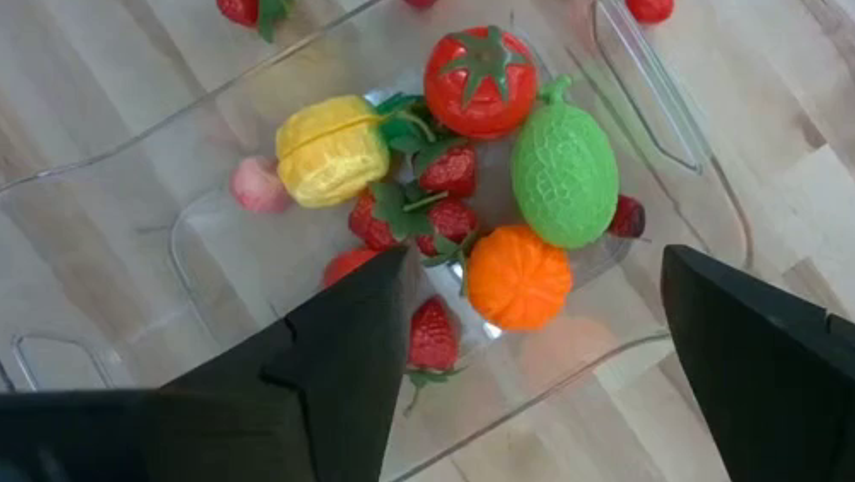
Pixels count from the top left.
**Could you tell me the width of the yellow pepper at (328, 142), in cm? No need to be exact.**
I'd say 5cm.

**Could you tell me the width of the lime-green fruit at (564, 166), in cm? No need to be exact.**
I'd say 5cm.

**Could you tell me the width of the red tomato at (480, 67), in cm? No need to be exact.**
I'd say 5cm.

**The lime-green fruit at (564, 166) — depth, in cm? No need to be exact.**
25cm or so.

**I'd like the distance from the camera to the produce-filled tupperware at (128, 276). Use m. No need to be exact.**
It's roughly 0.30m from the lens.

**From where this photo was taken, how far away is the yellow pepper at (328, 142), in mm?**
It's roughly 257mm from the lens.

